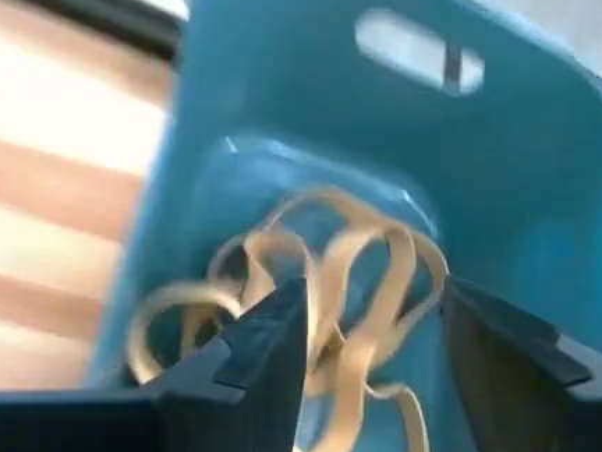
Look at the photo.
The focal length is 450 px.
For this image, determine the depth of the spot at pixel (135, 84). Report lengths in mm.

234 millimeters.

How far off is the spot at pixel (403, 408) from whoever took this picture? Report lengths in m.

0.227 meters.

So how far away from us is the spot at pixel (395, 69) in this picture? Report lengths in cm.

19.4 centimeters.

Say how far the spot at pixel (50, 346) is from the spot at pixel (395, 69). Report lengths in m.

0.186 meters.

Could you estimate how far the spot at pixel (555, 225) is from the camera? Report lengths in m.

0.211 meters.

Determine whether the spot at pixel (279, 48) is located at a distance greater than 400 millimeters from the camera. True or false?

False.

